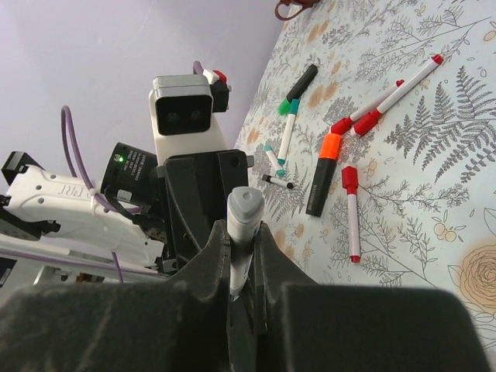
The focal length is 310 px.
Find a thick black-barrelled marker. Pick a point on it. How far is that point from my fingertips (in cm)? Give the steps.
Where the fingertips would meet: pixel (245, 228), depth ≈ 14.9 cm
Thick black-barrelled marker: pixel (307, 77), depth ≈ 51.8 cm
Ahead = object depth − fingertip depth = 51.8 − 14.9 = 36.9 cm
Right of the fingertips ≈ 10.2 cm
Down from the fingertips ≈ -20.9 cm
Total distance = √(ahead² + right² + down²) = √(36.9² + 10.2² + (-20.9)²) = 43.6 cm
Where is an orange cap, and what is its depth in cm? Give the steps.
Position in the image: (329, 151)
Edge pixels: (328, 158), (332, 133)
Apparent span = √((332 − 328)² + (158 − 133)²) = 25 px
Actual span ≈ 3.2 cm
Depth = focal length × actual span ÷ apparent span = 310 × 3.2 ÷ 25 = 39.7 cm
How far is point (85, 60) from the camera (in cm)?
74.9
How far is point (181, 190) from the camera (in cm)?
21.7
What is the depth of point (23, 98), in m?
0.74
